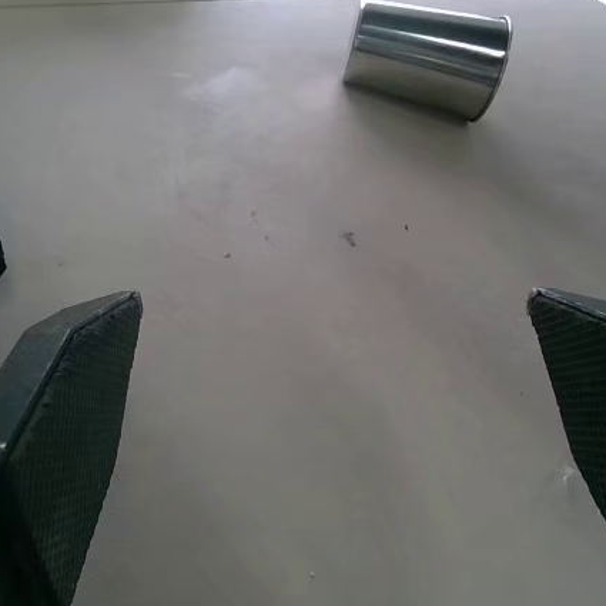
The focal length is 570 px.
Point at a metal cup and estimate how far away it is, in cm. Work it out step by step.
Position in the image: (438, 57)
Edges: (352, 39), (503, 72)
Size in the image = sqrt((503 - 352)^2 + (72 - 39)^2) = 155 px
Real size ≈ 7.8 cm
Distance = focal length * real size / size in the image = 570 * 7.8 / 155 = 28.7 cm
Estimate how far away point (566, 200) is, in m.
0.268
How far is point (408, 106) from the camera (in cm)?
29.1
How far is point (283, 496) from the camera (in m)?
0.130
